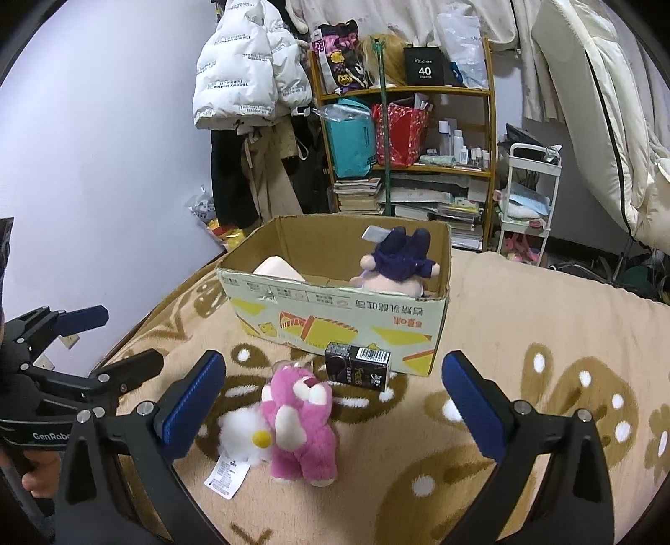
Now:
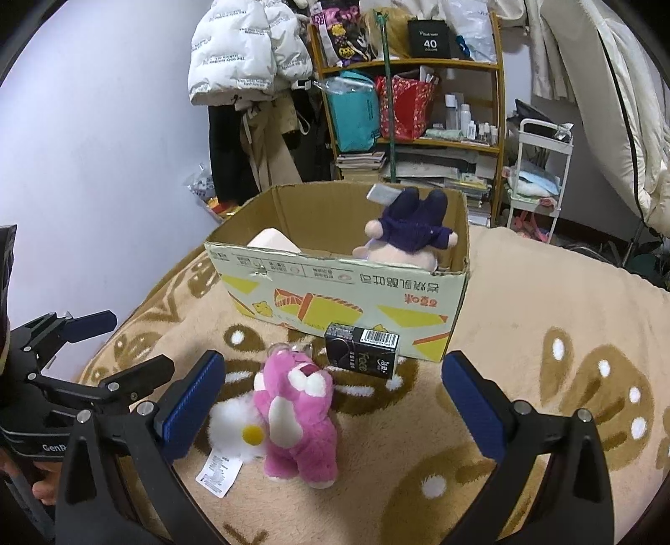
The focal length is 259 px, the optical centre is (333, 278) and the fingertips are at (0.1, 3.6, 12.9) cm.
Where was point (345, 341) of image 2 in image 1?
[343, 358]
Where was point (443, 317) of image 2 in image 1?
[428, 336]
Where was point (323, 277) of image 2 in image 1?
[324, 302]
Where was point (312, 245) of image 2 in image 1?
[312, 272]
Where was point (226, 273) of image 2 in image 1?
[235, 297]
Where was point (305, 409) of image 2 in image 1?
[308, 416]
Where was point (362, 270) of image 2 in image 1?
[358, 296]
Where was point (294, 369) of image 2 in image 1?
[298, 381]
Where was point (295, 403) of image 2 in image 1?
[300, 411]
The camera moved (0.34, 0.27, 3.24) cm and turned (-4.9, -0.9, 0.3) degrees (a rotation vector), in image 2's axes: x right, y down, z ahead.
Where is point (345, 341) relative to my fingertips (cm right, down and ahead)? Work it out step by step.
In image 1: (343, 358)
Lens distortion: small
Without the rotation = (343, 358) rotated by (4.9, 0.9, -0.3) degrees = (347, 334)
Parallax in y = 334 - 341 = -7 px, too small to triangulate
Estimated depth ≈ 21.3 cm
Right of the camera = (x - centre x) × depth / focal length = (345 - 333) × 21.3 / 259 = 1.0 cm
Down from the camera = (y - centre y) × depth / focal length = (341 - 278) × 21.3 / 259 = 5.2 cm
Offset = (right, down, depth) - fingertips = (1.0, 5.2, 21.3) - (0.1, 3.6, 12.9) = (0.9, 1.6, 8.4) cm
Between the fingers? no
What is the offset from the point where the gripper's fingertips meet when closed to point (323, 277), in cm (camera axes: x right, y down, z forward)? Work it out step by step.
In image 1: (324, 302)
Lens distortion: small
Without the rotation = (324, 302) rotated by (4.9, 0.9, -0.3) degrees = (328, 280)
Parallax in x = 328 - 323 = 5 px, too small to triangulate
Estimated depth ≈ 19.9 cm
Right of the camera = (x - centre x) × depth / focal length = (323 - 333) × 19.9 / 259 = -0.8 cm
Down from the camera = (y - centre y) × depth / focal length = (277 - 278) × 19.9 / 259 = -0.1 cm
Offset = (right, down, depth) - fingertips = (-0.8, -0.1, 19.9) - (0.1, 3.6, 12.9) = (-0.9, -3.7, 7.0) cm
Between the fingers? no
